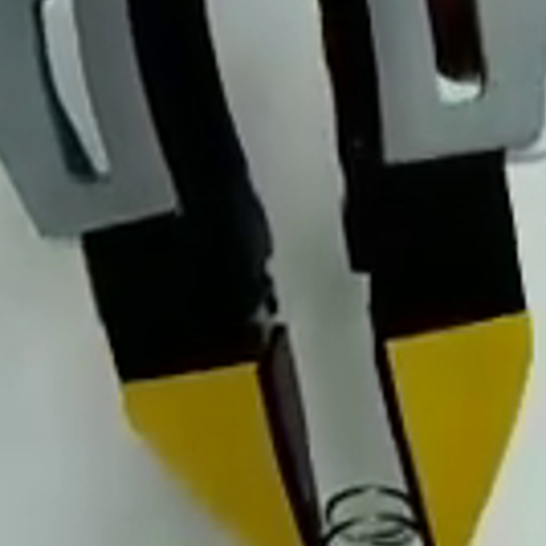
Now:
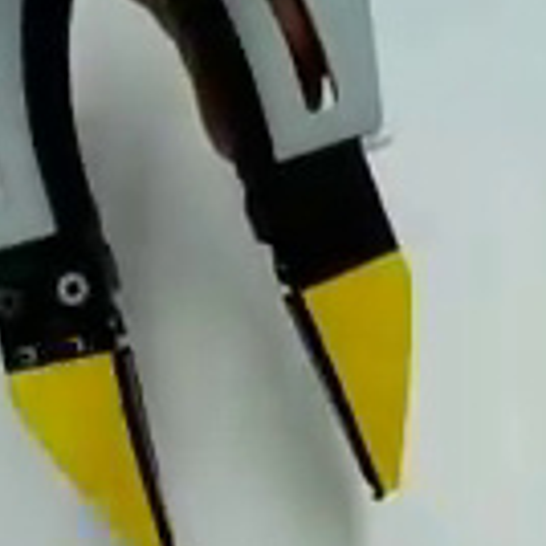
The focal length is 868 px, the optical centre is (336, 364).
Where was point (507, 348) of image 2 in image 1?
out of view
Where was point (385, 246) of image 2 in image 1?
moved
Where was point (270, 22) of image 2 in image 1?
moved
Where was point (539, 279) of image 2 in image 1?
out of view
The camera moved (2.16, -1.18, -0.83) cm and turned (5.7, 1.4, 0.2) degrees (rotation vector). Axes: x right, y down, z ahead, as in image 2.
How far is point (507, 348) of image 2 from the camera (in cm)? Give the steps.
Same point in image 1: out of view, so can't triangulate
Estimated depth ~ 24.1 cm
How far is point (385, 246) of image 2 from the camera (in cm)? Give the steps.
Same point in image 1: it moved, so can't triangulate
Estimated depth ~ 15.7 cm
